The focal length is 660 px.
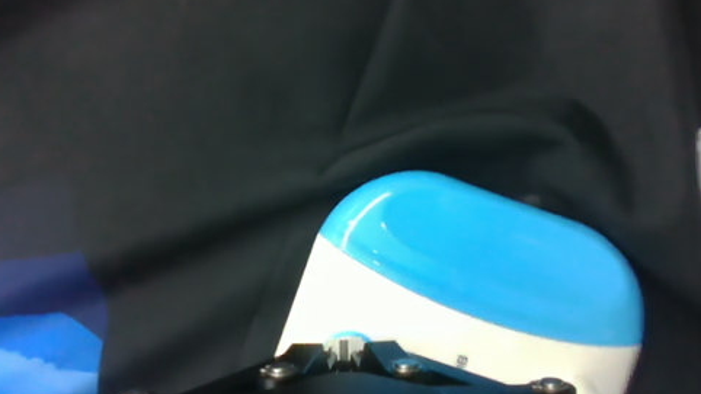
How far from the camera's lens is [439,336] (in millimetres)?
280

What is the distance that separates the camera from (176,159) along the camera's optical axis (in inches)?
11.39

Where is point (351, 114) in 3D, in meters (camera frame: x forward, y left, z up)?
(0.295, 0.000, 0.037)

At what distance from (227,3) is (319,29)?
41mm

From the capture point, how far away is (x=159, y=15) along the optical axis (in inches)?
11.13

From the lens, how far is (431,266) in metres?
0.281

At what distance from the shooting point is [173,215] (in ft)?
0.955

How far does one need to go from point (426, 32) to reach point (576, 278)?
128 mm

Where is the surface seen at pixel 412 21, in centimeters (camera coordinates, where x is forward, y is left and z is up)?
(29.4, -2.8, 8.0)

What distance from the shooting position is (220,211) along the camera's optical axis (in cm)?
29.2

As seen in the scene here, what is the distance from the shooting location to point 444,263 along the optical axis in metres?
0.282

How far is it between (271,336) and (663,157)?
0.624ft

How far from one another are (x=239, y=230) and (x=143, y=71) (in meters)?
0.081

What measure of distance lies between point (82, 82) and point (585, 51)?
22.4cm

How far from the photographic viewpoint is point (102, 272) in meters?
0.291

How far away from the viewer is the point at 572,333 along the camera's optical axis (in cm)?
28.8

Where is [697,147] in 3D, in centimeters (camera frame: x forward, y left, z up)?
(28.5, -15.1, 2.2)

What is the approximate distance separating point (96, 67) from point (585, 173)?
8.64 inches
